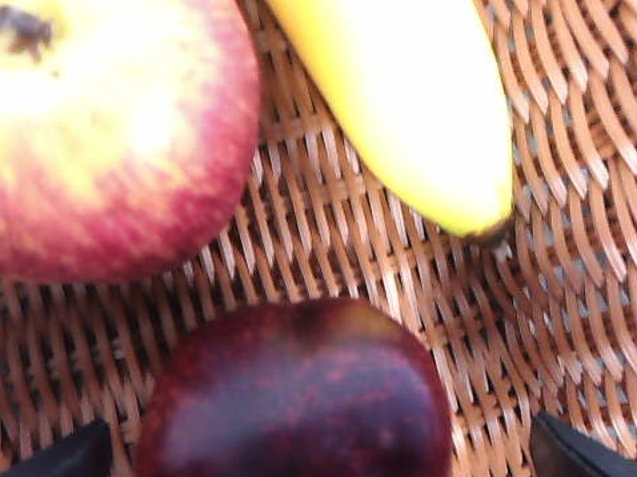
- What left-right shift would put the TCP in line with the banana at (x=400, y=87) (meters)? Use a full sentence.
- Laterally, the banana at (x=400, y=87) lies away from the gripper tips by 0.016 m to the right.
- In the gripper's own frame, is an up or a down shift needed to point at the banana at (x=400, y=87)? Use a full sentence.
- In the tool frame, pointing straight at the banana at (x=400, y=87) requires the gripper to move up.
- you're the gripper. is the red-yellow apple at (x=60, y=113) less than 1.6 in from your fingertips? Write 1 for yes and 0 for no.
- 0
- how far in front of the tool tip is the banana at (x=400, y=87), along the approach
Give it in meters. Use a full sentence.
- Measured along the approach axis, the fingertips are short of the banana at (x=400, y=87) by 0.033 m.
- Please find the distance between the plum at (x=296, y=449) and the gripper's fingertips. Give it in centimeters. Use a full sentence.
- The Euclidean distance from the gripper fingertips to the plum at (x=296, y=449) is 2.5 cm.
